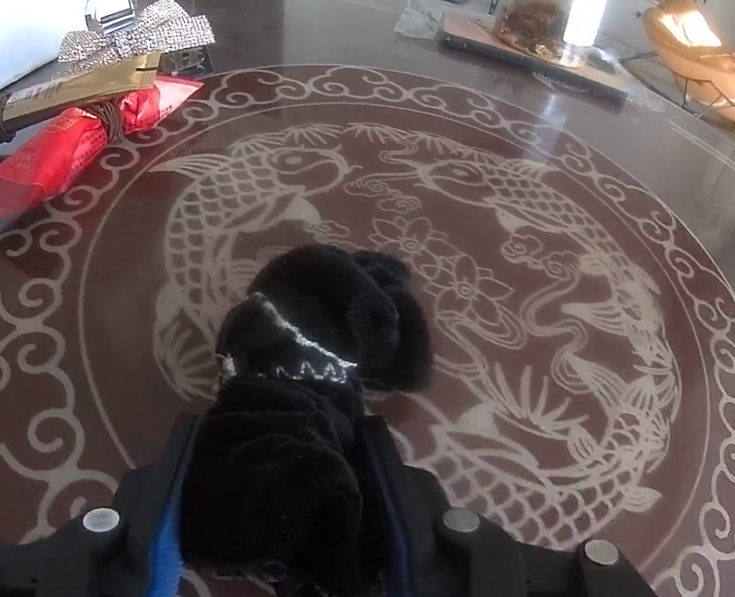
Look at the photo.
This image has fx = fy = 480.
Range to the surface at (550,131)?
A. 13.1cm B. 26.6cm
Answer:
B.
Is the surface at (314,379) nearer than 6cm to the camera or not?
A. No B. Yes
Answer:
A.
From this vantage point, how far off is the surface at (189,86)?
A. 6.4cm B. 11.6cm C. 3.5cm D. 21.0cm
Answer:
D.
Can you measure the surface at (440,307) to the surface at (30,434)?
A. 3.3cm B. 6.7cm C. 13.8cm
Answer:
C.
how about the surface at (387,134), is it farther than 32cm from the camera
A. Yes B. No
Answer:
B.
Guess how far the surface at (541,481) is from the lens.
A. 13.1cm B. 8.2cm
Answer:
A.
